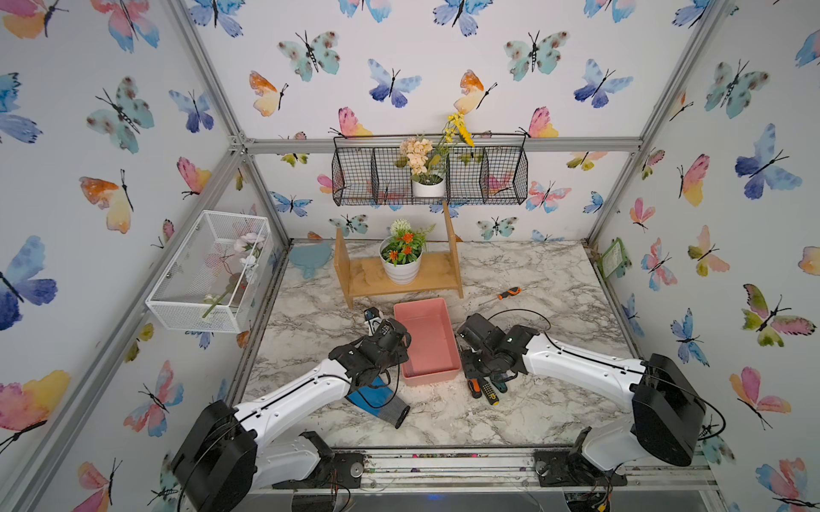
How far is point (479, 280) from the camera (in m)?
1.12
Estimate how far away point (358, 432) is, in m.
0.81
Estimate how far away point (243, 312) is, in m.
0.71
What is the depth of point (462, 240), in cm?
125.4
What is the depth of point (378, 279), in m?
1.03
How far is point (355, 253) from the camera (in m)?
1.20
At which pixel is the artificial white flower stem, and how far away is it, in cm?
(247, 245), 78.2 cm
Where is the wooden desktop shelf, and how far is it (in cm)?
(361, 276), 103.5 cm
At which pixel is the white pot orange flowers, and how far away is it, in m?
(401, 251), 0.901 m
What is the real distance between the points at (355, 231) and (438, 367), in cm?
61.6
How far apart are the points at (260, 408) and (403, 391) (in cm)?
47.7
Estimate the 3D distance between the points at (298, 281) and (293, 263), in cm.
8.9
